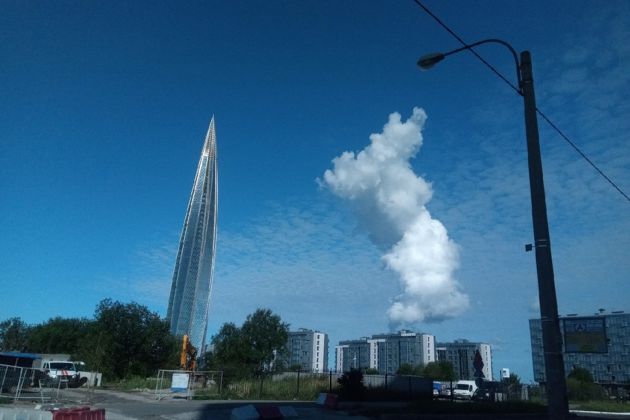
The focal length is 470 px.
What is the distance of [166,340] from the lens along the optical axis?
5950 centimetres

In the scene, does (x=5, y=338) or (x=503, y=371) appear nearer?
(x=503, y=371)

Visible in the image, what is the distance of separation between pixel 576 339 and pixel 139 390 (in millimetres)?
34641

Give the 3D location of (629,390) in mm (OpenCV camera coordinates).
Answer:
(47713, 27339, 70812)

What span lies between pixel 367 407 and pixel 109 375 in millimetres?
35577

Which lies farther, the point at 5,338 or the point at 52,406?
the point at 5,338

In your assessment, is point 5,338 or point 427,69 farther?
point 5,338

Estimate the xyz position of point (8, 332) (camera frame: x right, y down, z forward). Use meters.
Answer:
(-51.40, 20.48, 78.38)

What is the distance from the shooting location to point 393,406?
2511 centimetres

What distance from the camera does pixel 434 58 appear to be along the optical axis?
873 cm

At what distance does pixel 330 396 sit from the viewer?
78.5ft

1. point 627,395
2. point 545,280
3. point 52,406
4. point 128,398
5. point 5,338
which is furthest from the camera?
point 5,338

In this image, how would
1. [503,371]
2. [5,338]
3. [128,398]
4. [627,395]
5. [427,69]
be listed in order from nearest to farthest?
[427,69], [128,398], [503,371], [627,395], [5,338]

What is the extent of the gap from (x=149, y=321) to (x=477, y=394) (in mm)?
40561

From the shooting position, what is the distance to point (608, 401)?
45.5 m

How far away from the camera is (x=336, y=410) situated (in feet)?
75.6

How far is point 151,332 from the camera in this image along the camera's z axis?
2281 inches

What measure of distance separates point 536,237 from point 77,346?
76.4 meters

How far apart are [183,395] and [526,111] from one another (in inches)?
1091

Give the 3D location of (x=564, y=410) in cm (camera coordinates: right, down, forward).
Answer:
(334, 269, 627)

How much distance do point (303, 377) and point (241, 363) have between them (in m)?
28.9

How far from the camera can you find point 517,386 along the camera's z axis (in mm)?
38062

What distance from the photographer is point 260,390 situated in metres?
31.7
